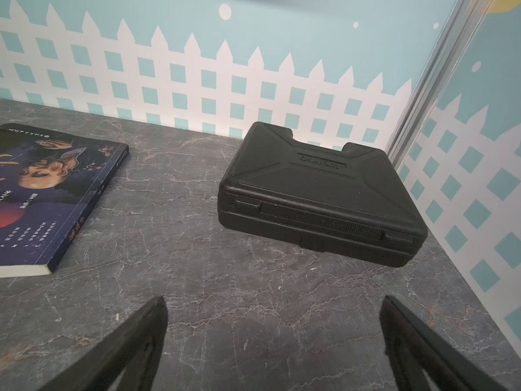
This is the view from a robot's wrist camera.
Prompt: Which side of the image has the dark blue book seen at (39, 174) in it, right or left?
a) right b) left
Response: b

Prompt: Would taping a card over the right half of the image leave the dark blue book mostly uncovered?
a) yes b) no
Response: a

